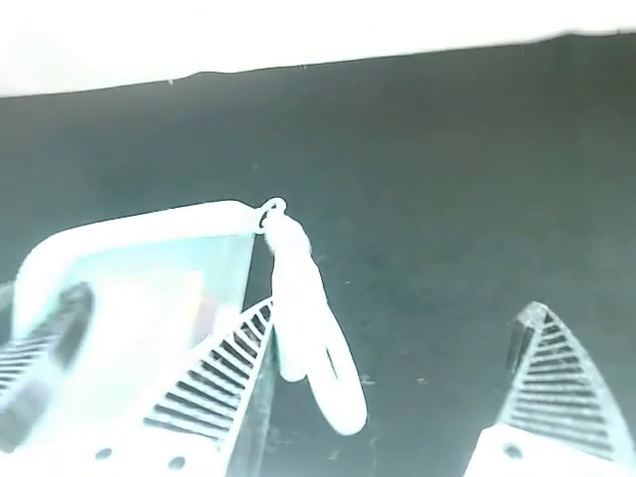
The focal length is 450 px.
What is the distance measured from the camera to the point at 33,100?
2.159 feet

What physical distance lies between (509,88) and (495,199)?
0.461ft

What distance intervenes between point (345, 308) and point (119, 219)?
0.938 feet

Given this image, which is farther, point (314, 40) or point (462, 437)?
point (314, 40)

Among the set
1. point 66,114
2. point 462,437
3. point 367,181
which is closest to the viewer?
point 462,437

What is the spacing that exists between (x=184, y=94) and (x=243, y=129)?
120mm

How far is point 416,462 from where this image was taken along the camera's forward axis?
312mm

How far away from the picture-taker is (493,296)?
358 mm

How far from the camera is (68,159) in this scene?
57.2cm

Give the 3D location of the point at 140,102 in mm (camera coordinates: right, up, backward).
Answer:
(-251, 181, -599)

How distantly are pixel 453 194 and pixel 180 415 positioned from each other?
0.367 meters

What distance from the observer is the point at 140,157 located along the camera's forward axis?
545 mm

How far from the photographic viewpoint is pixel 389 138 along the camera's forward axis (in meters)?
0.472

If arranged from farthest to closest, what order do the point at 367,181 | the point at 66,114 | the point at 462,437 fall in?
1. the point at 66,114
2. the point at 367,181
3. the point at 462,437

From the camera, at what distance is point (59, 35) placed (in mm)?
523

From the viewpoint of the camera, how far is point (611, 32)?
1.546ft

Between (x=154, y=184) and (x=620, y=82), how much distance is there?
1.642 feet

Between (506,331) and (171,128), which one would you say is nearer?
(506,331)

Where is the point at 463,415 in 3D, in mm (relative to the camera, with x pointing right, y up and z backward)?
(96, -126, -320)

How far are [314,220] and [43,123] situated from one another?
0.450 m

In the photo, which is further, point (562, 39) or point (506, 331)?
point (562, 39)

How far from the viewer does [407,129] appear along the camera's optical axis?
0.472 m

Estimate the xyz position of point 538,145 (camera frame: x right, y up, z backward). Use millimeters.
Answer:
(197, 88, -423)
